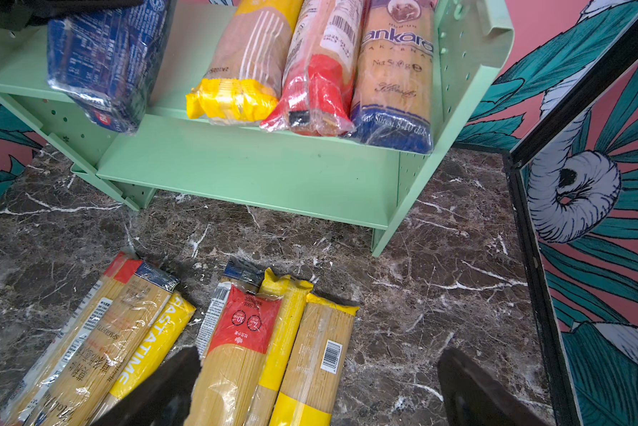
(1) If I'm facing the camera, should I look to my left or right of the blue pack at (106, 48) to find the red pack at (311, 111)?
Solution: left
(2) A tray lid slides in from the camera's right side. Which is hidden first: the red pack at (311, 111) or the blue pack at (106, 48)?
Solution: the red pack
